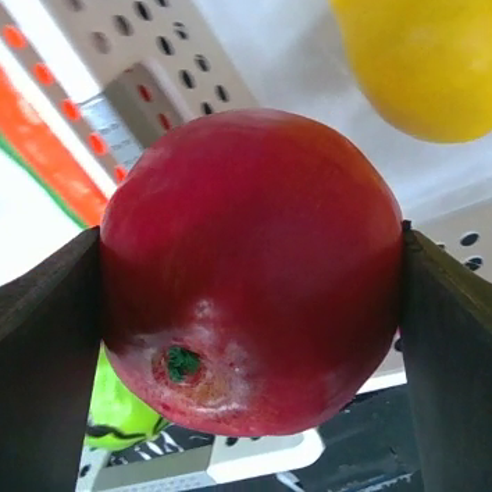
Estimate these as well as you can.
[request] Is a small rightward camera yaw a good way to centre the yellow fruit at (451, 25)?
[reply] yes
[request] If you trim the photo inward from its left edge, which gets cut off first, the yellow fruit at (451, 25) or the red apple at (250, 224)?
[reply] the red apple
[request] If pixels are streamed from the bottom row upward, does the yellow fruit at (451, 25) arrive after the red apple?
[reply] yes
